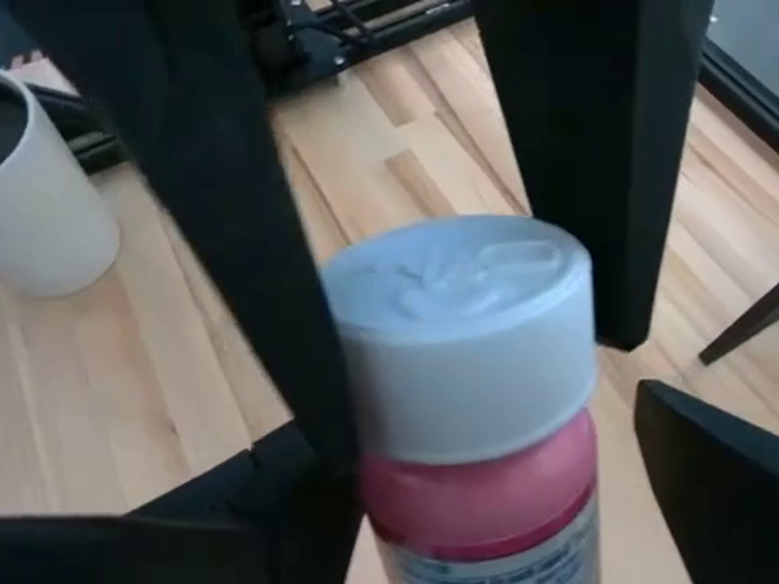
In a straight line, how far is the pink bottle from the fingertips? Answer: 5.0 cm.
